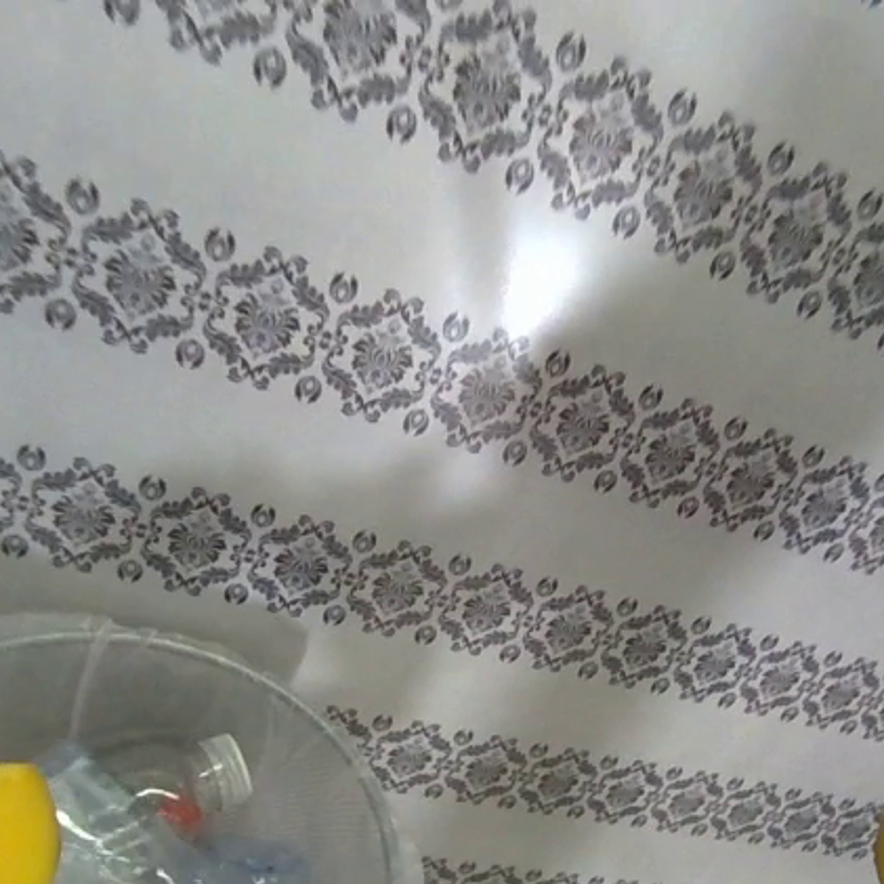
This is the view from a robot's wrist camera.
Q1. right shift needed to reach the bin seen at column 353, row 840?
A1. no

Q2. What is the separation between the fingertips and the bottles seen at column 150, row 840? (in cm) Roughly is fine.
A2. 42 cm

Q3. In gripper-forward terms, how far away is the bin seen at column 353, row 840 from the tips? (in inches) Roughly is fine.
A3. 10 in

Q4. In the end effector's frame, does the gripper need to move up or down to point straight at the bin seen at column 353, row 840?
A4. down

